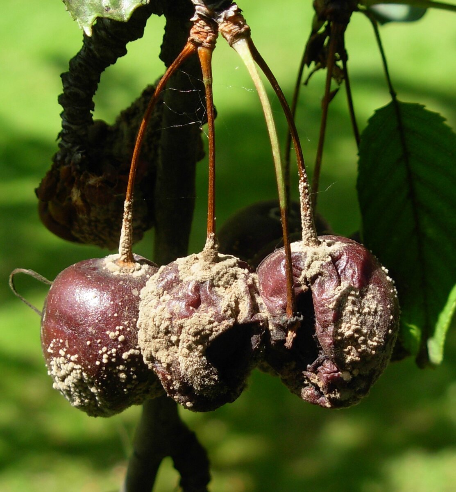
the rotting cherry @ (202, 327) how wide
Best guess: 1.7 centimeters.
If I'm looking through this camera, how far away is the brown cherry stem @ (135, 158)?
About 13.3 centimeters from the camera.
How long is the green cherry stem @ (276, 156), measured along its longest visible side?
Somewhere around 3.7 centimeters.
